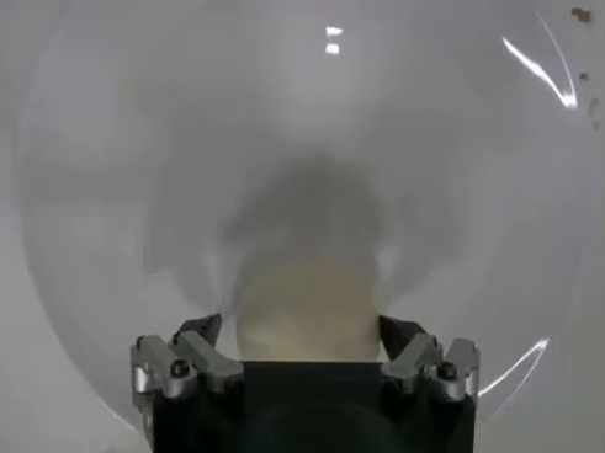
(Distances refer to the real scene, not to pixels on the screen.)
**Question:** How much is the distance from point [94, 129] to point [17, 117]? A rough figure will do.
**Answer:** It's about 5 cm.

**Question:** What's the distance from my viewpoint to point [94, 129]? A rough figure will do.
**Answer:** I'd say 22 cm.

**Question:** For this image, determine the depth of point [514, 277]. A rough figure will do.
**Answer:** About 26 cm.

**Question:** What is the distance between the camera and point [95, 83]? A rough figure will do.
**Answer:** The depth is 21 cm.

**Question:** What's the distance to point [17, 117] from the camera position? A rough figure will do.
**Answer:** The camera is 22 cm from point [17, 117].

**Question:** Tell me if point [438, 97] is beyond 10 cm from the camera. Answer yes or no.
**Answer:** yes

